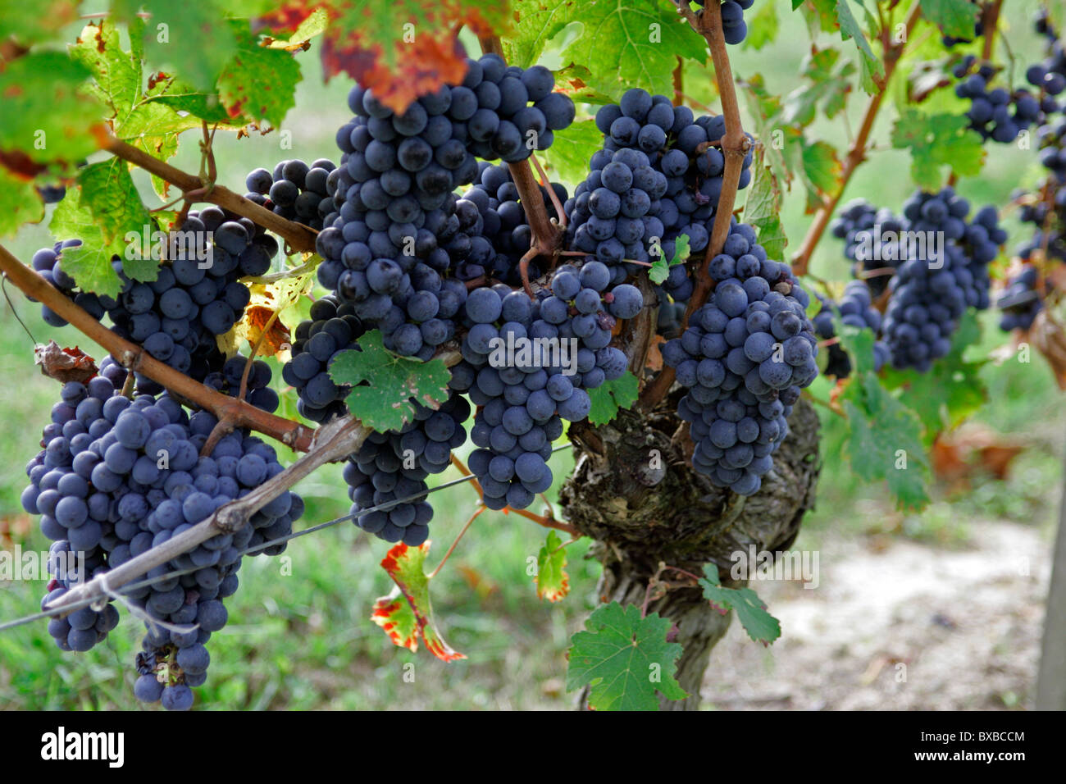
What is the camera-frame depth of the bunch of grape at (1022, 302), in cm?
153.8
